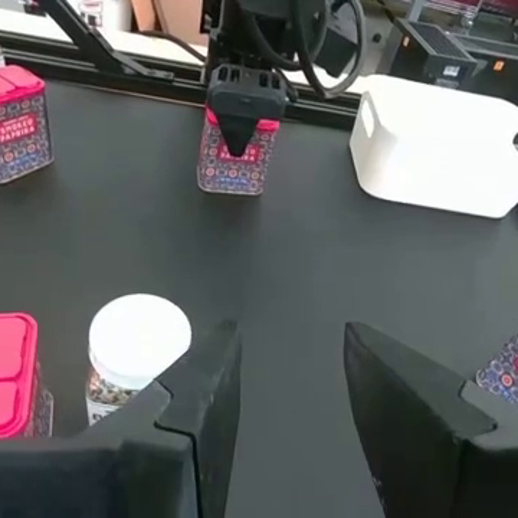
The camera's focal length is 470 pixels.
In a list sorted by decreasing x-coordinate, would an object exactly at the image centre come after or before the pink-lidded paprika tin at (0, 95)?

before

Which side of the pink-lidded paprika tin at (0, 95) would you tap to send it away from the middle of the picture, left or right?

right

